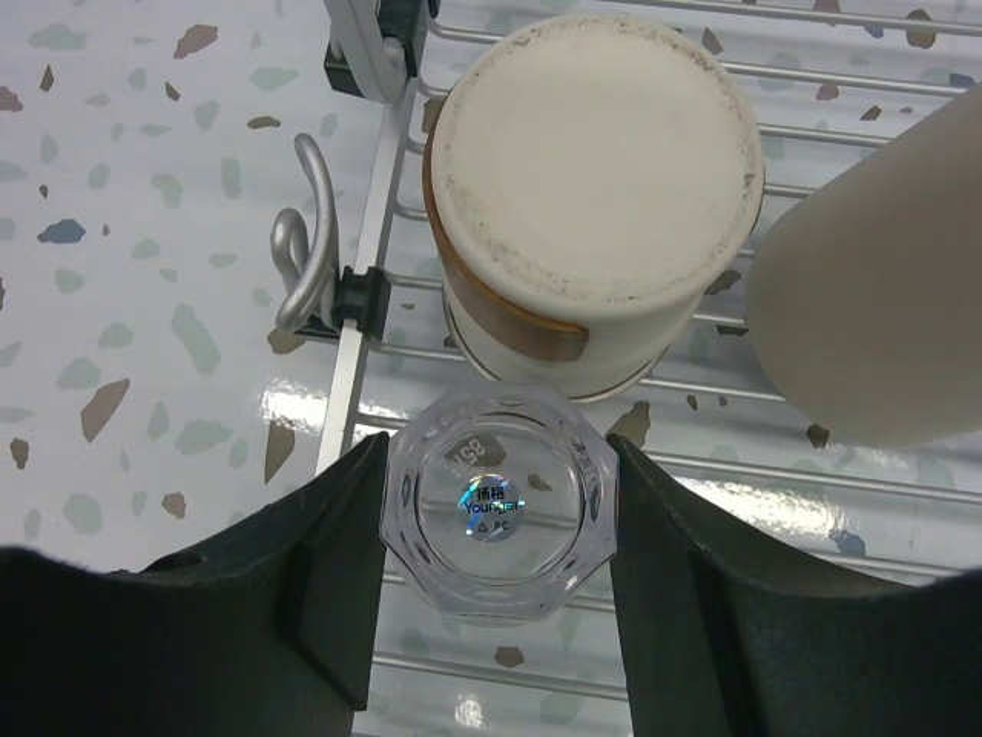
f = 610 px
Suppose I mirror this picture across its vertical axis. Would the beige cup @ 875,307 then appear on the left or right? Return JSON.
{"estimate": "left"}
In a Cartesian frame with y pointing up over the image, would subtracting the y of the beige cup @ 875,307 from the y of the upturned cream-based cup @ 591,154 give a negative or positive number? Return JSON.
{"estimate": "positive"}
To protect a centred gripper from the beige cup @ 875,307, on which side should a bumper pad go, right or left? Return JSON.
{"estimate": "right"}
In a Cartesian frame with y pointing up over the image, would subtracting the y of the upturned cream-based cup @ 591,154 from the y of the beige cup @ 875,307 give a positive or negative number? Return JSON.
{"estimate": "negative"}
